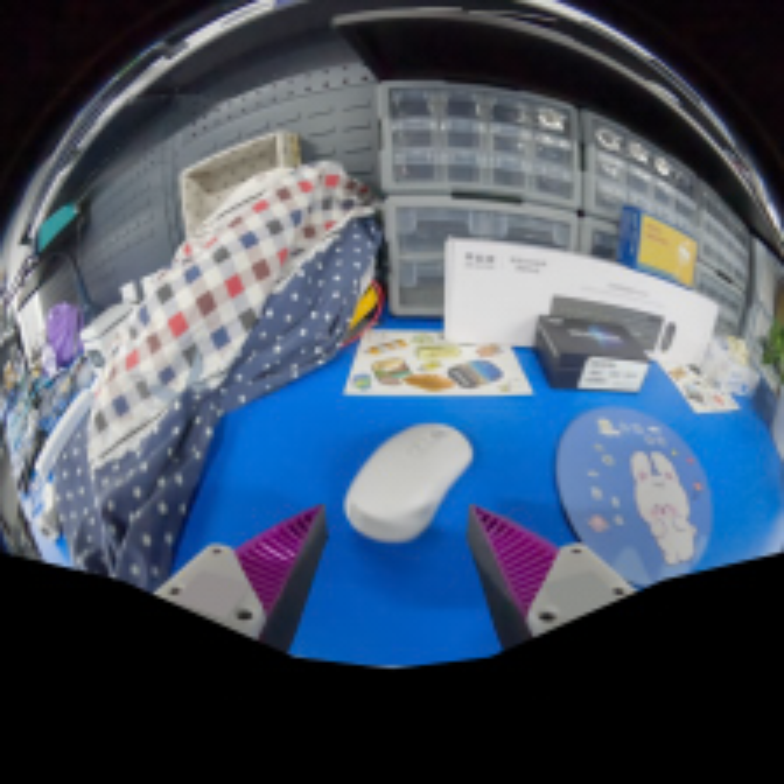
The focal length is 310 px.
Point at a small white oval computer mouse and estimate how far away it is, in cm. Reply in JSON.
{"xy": [404, 484], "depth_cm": 20.9}
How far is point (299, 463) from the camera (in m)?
0.26
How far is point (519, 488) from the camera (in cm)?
22.7
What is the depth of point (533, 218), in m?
0.34
